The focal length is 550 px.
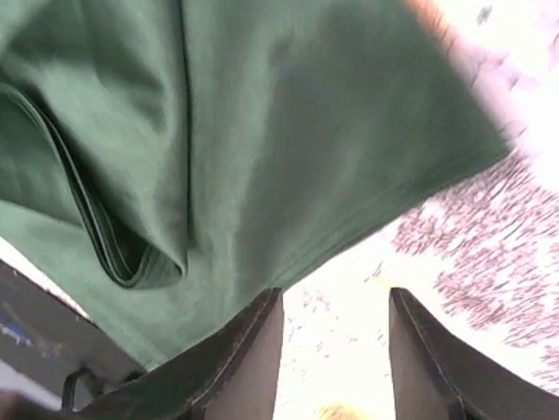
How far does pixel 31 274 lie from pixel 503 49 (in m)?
0.28

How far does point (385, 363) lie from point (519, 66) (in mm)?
144

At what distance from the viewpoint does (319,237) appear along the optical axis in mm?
204

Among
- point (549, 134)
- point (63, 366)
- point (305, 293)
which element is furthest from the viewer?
point (63, 366)

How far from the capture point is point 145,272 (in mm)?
230

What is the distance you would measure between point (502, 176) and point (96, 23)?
0.454ft

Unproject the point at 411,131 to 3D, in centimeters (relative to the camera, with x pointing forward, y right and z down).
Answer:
(16.4, 4.0, -2.4)

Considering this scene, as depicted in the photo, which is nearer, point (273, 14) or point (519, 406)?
point (519, 406)

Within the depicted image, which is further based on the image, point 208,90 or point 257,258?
point 257,258

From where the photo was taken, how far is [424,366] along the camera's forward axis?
3.52 inches

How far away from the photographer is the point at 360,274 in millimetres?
210

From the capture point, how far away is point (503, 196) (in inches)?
6.47

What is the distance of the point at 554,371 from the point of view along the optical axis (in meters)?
0.20

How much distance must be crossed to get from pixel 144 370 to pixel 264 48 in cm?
23.8

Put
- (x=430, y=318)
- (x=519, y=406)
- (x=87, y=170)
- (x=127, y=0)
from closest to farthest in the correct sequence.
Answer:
(x=519, y=406) → (x=430, y=318) → (x=127, y=0) → (x=87, y=170)

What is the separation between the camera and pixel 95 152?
20.1cm

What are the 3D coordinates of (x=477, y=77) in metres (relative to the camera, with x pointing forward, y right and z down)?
(0.147, 0.055, -0.037)

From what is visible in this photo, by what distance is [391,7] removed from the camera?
147 mm

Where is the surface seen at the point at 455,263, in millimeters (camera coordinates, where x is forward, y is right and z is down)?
(187, 62, 19)

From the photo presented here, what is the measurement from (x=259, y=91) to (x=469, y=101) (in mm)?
66

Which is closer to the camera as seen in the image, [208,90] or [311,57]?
[311,57]

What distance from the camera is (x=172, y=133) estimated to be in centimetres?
19.3
